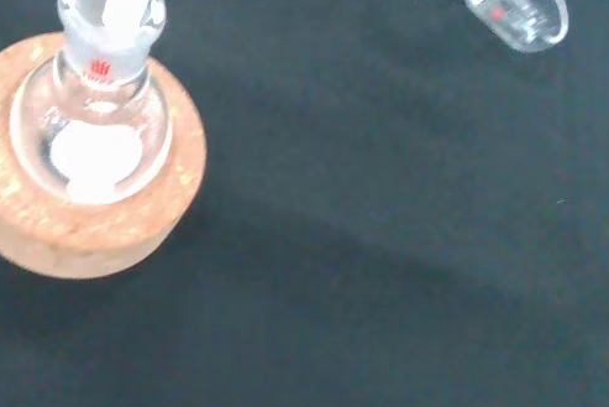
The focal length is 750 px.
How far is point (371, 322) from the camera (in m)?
0.291
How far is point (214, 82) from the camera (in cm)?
31.0
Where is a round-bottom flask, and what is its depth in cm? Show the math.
Position in the image: (99, 131)
Opposite edges: (43, 63), (168, 116)
Apparent size = sqrt((168 - 43)**2 + (116 - 63)**2) = 136 px
Actual size ~ 4.1 cm
Distance from the camera = focal length * actual size / apparent size = 750 * 4.1 / 136 = 22.6 cm
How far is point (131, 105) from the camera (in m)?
0.222
